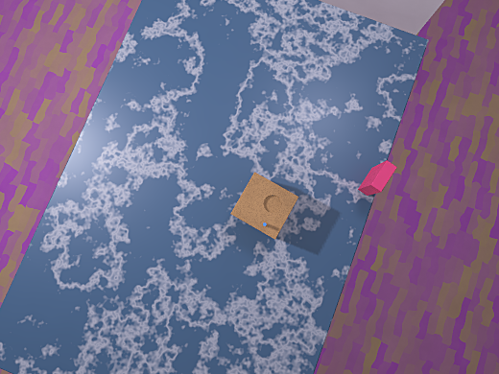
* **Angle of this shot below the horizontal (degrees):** 85
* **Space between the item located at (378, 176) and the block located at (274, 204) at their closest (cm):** 11.3
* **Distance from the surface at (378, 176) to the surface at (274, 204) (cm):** 16.9
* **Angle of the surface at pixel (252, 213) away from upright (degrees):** 90
